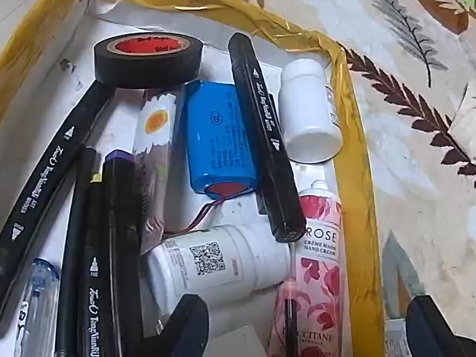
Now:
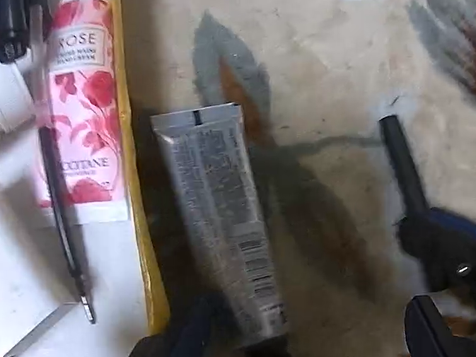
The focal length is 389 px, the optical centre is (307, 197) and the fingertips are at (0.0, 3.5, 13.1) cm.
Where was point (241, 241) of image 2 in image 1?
out of view
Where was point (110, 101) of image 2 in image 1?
[338, 292]
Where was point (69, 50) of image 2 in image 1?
[316, 241]
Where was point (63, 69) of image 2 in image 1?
[310, 255]
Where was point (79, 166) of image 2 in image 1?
[311, 336]
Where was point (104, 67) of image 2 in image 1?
[339, 264]
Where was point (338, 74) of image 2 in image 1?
[467, 301]
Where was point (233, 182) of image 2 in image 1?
out of view
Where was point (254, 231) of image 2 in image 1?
out of view
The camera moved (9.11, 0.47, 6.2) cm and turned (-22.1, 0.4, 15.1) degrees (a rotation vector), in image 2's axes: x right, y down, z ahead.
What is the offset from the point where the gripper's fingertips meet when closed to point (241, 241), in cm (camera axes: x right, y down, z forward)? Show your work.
In image 1: out of view, so can't triangulate
Depth ≈ 13.3 cm
Right of the camera = (x - centre x) × depth / focal length = (241 - 307) × 13.3 / 389 = -2.3 cm
Down from the camera = (y - centre y) × depth / focal length = (241 - 197) × 13.3 / 389 = 1.5 cm
From the fingertips = (right, down, depth) - fingertips = (-2.3, 1.5, 13.3) - (0.0, 3.5, 13.1) = (-2.3, -2.0, 0.2) cm
Between the fingers? maybe
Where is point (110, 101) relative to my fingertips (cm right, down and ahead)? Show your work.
In image 1: (338, 292)
Lens distortion: too large to triangulate
Depth ≈ 12.9 cm
Right of the camera ≈ -7.4 cm
Down from the camera ≈ -3.6 cm
From the fingertips = (right, down, depth) - fingertips = (-7.4, -3.6, 12.9) - (0.0, 3.5, 13.1) = (-7.4, -7.1, -0.2) cm
Between the fingers? no
